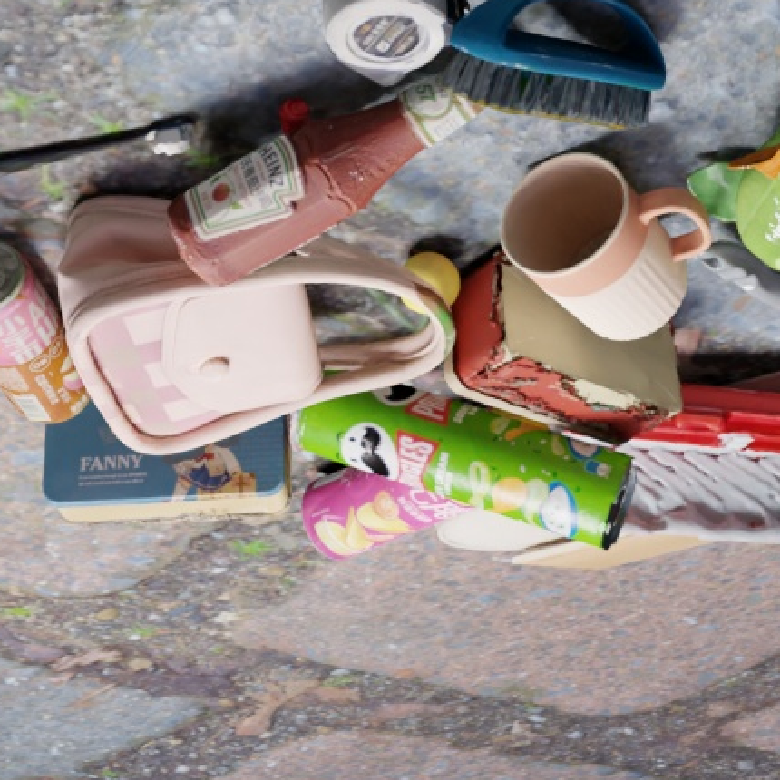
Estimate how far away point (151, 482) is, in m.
1.16
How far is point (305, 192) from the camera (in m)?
0.90
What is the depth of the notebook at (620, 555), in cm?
144.3
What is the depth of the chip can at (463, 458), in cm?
115.8
